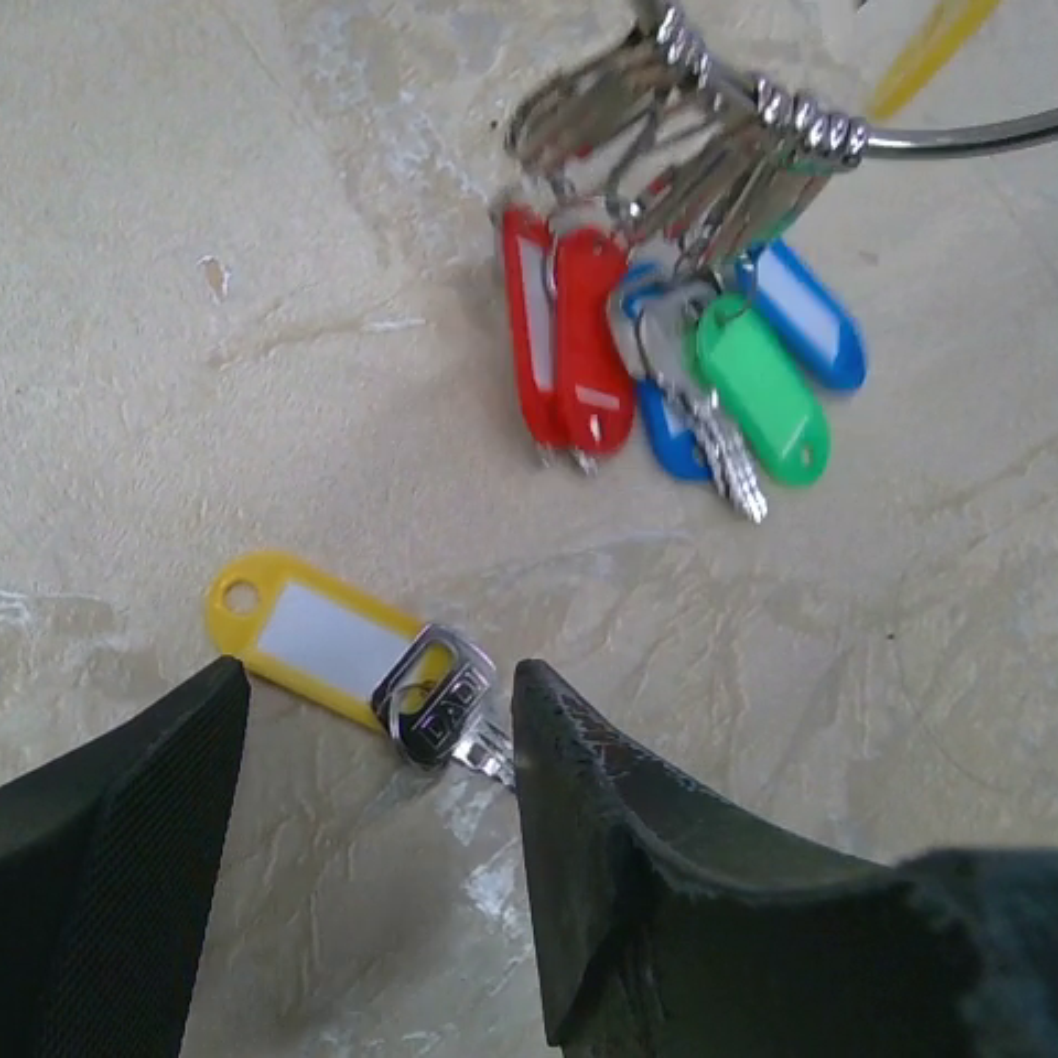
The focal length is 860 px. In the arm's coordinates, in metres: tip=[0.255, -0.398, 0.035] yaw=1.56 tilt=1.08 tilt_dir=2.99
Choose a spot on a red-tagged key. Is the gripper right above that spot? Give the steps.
Red-tagged key: at (596, 391)
Spot straight below the gripper: (364, 685)
Offset right in the picture ~ 0.045 m
Offset up in the picture ~ 0.060 m
Picture right, in the arm's axes = (cos(yaw), sin(yaw)) = (cos(1.56), sin(1.56)) = (0.011, 1.000)
Picture up, in the arm's axes = (-sin(yaw), cos(yaw)) = (-1.000, 0.011)
Move = offset right * picture right + offset up * picture up = 0.045 * (0.011, 1.000) + 0.060 * (-1.000, 0.011) = (-0.060, 0.046) m
New position = tip + move = (0.255, -0.398) + (-0.060, 0.046) = (0.195, -0.352) m
Length of the move = sqrt((-0.060)**2 + 0.046**2) = 0.076 m
Lined up (within 0.02 m)? 0.076 >= 0.02, so no
